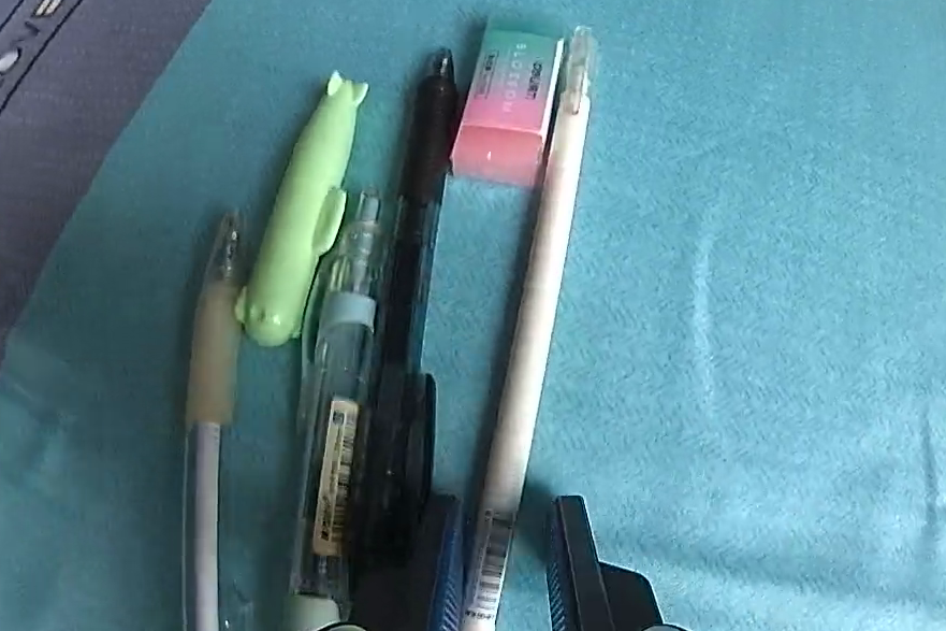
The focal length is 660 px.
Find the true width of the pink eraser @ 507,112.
0.019 m

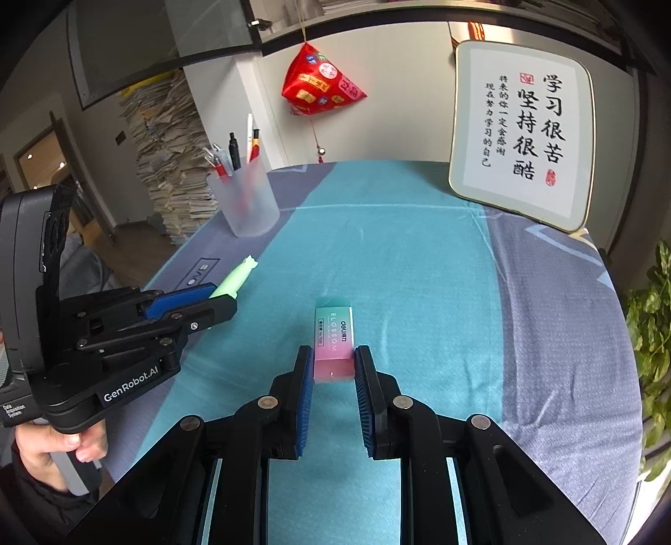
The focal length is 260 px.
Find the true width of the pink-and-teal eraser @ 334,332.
0.019 m

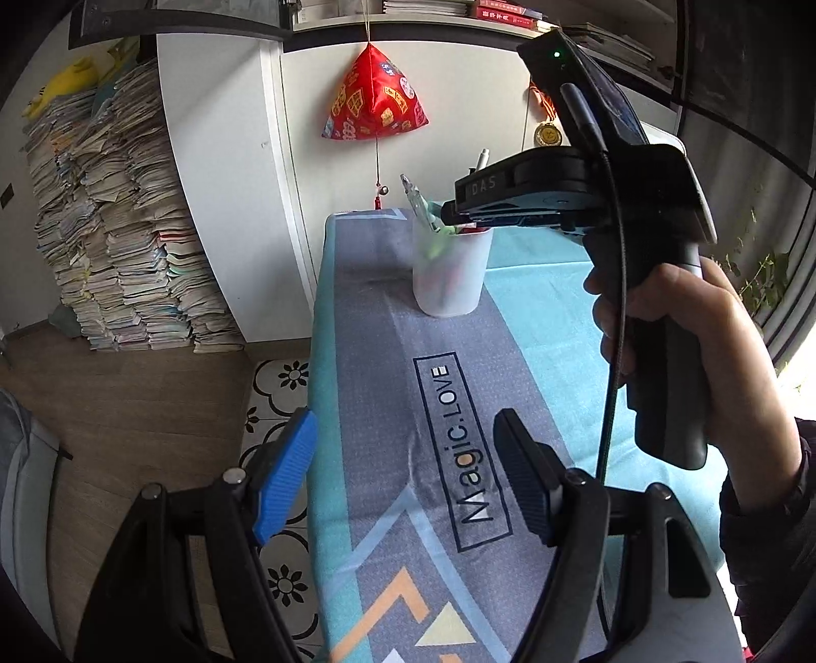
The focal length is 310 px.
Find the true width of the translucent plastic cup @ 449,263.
0.066 m

